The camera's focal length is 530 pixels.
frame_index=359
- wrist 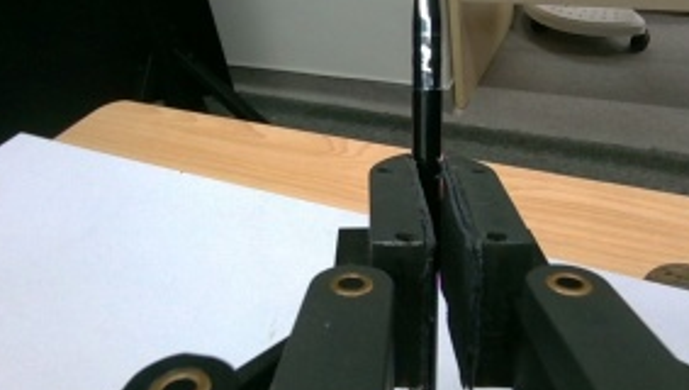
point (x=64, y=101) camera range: 1173 millimeters
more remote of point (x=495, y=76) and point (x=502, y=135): point (x=495, y=76)
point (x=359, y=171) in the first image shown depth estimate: 401 millimeters
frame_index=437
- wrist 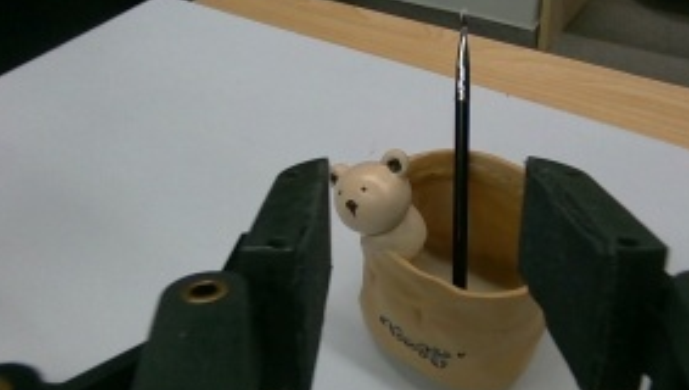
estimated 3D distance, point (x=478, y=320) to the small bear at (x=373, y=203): 53 millimeters
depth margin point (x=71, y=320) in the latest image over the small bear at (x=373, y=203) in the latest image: 108 millimeters
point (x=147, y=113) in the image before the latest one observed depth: 533 millimeters
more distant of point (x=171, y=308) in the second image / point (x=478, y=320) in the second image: point (x=478, y=320) in the second image
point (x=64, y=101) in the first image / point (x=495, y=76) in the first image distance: 1174 millimeters
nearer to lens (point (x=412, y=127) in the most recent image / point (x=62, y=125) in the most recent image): point (x=412, y=127) in the most recent image
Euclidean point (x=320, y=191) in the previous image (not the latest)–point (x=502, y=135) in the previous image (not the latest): 1096 millimeters
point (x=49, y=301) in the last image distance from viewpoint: 293 millimeters
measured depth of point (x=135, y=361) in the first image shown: 286 millimeters
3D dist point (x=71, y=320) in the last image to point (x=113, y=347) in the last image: 33 millimeters
